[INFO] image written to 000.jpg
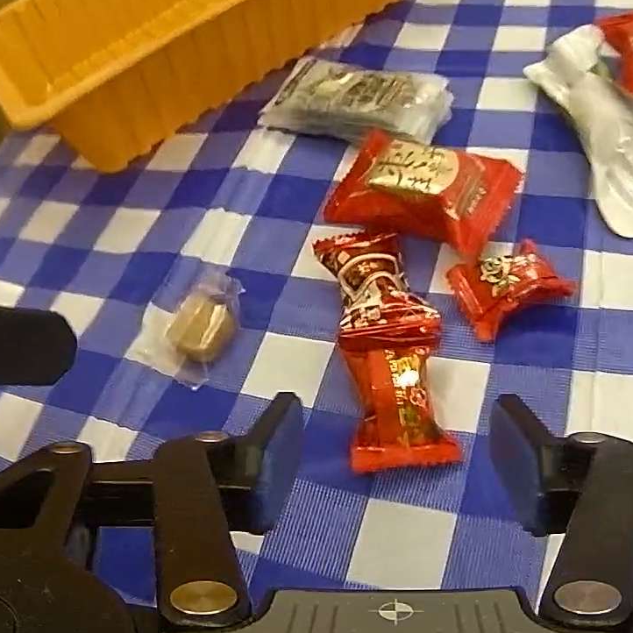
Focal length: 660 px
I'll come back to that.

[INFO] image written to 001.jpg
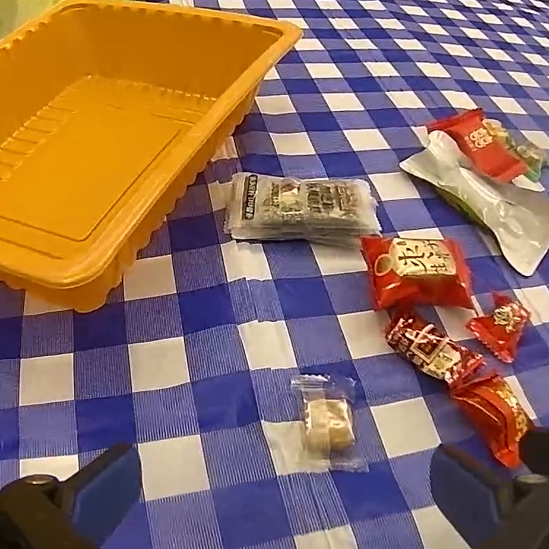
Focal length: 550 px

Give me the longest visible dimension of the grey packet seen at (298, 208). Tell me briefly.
Somewhere around 0.085 m.

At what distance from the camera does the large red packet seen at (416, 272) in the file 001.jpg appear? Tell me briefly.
Estimated at 0.269 m.

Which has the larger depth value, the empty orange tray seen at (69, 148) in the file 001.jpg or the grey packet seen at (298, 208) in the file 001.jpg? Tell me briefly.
The empty orange tray sits farther back.

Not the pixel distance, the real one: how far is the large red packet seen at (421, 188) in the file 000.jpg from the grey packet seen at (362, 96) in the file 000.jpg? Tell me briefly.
That's roughly 0.080 m.

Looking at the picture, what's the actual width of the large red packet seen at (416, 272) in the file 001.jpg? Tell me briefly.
0.036 m or so.

